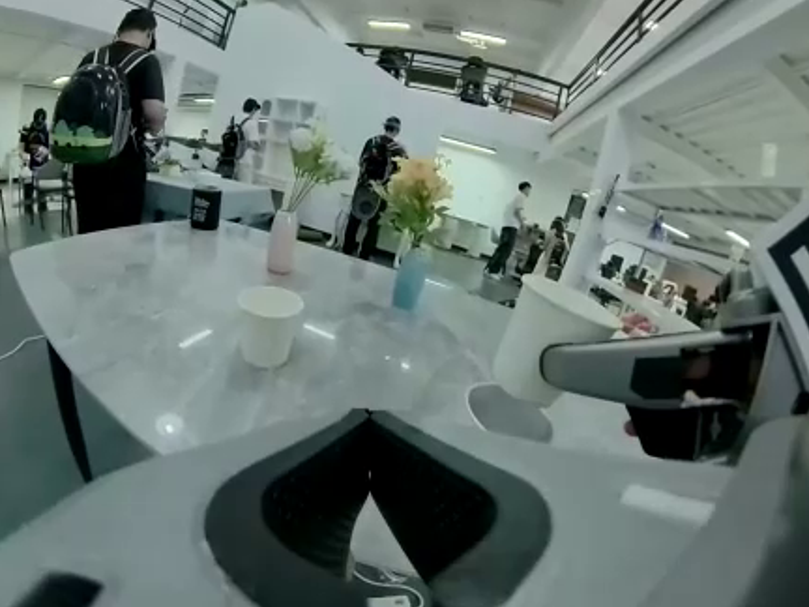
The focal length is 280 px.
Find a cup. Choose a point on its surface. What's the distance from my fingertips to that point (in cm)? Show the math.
Where the fingertips would meet: at (390, 402), depth ≈ 11.0 cm
Cup: at (272, 310), depth ≈ 28.8 cm
Forward = object depth − fingertip depth = 28.8 − 11.0 = 17.8 cm
Right of the fingertips ≈ -11.2 cm
Down from the fingertips ≈ -1.4 cm
Total distance = √(forward² + right² + down²) = √(17.8² + (-11.2)² + (-1.4)²) = 21.1 cm
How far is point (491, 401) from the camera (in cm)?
21.2
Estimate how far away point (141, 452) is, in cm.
17.0
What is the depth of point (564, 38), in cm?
386.8
